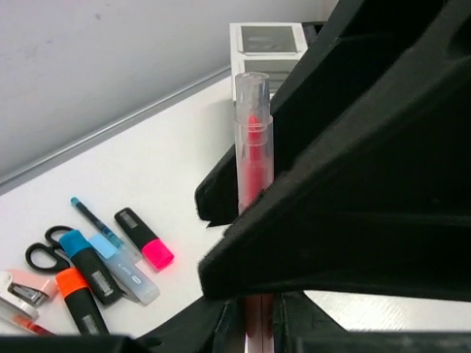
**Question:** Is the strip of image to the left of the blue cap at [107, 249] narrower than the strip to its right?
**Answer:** Yes

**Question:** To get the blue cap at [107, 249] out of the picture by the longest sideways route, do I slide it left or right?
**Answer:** Right

